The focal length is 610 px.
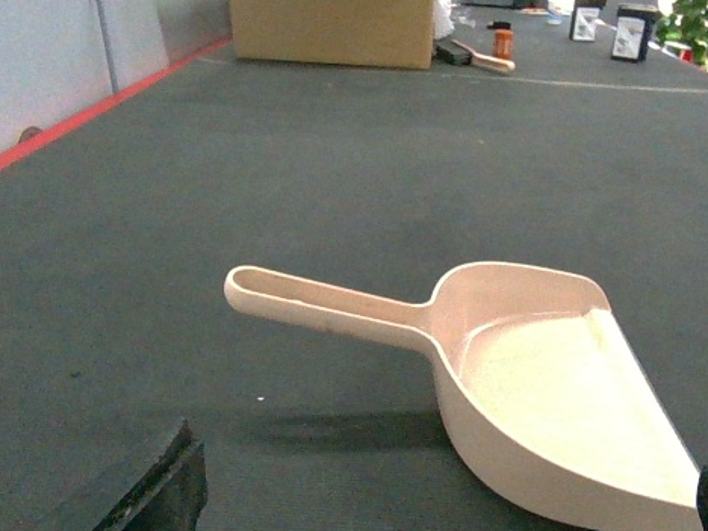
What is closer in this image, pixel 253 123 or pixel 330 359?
pixel 330 359

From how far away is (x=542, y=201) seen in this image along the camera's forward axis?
74.1 cm

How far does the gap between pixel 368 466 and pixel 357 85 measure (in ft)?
3.69

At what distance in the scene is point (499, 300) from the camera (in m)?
0.49

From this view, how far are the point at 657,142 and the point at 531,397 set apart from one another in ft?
2.28

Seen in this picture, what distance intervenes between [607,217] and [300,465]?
1.627 ft

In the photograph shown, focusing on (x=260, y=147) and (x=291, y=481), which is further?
(x=260, y=147)

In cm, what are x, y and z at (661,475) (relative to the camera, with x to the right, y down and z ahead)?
(17.9, 12.3, 33.5)

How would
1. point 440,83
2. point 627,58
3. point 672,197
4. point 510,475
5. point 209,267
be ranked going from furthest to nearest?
point 627,58
point 440,83
point 672,197
point 209,267
point 510,475

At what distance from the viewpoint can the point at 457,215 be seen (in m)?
0.72

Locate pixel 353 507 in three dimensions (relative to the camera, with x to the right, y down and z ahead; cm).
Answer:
(0.0, 13.6, 33.8)

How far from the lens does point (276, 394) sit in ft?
1.42

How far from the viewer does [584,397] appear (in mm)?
405

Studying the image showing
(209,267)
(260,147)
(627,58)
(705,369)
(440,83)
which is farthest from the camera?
(627,58)

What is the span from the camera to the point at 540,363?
44.1cm

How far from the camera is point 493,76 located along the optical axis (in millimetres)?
1434

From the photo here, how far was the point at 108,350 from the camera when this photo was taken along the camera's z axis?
47.9 centimetres

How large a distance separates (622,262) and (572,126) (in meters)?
0.51

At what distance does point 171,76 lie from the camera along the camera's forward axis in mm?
1383

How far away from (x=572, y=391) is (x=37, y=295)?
1.515 ft

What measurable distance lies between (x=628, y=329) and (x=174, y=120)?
0.90 m

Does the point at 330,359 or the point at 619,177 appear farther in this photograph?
the point at 619,177

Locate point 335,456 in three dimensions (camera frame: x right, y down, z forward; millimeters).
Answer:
(-11, 118, 376)
